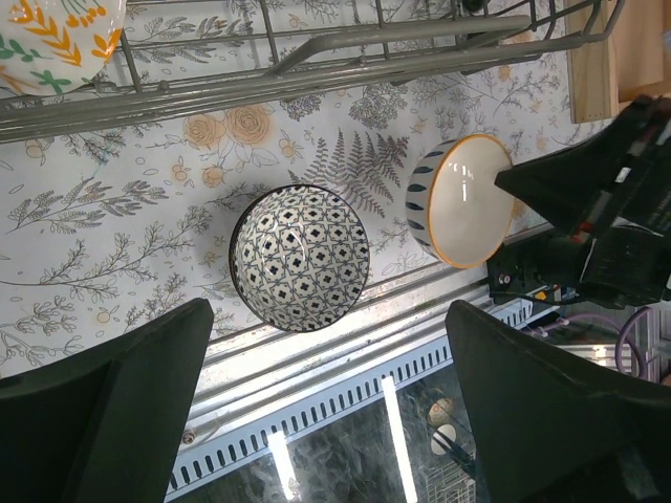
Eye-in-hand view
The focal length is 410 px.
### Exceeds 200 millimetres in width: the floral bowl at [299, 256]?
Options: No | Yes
No

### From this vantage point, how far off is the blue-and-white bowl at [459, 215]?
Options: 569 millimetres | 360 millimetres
360 millimetres

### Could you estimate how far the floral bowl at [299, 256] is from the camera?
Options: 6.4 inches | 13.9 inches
13.9 inches

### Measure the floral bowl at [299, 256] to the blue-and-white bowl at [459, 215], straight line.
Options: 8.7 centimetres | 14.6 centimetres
14.6 centimetres

